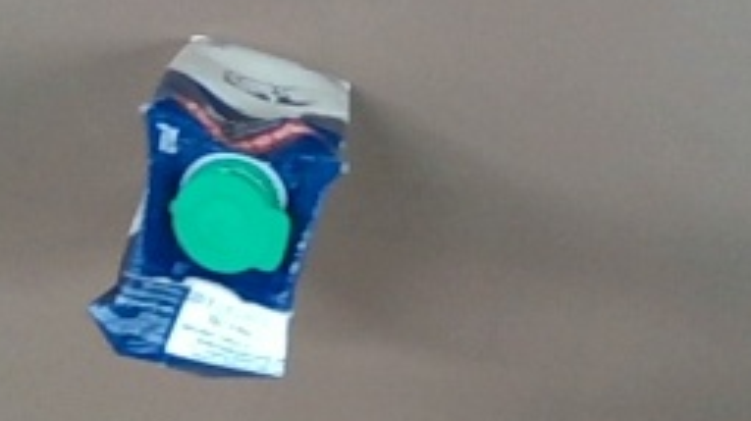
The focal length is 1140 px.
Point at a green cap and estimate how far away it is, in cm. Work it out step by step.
Position in the image: (231, 219)
Edge pixels: (172, 213), (287, 213)
Apparent span = 287 - 172 = 115 px
True span ≈ 3.5 cm
Distance from the camera = focal length * true span / apparent span = 1140 * 3.5 / 115 = 34.7 cm
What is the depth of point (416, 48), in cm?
52.0
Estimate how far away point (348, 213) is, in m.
0.536
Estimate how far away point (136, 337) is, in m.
0.340
